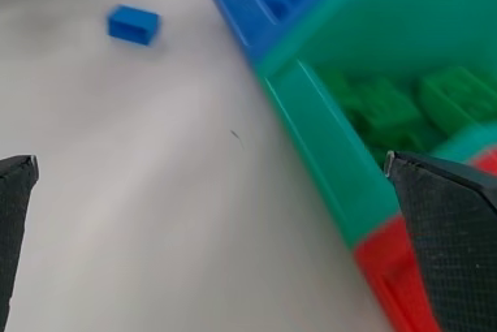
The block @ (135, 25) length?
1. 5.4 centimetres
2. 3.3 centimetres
2.
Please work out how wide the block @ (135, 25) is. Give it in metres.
0.022 metres
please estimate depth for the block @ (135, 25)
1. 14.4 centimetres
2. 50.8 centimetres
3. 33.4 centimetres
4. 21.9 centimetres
3.
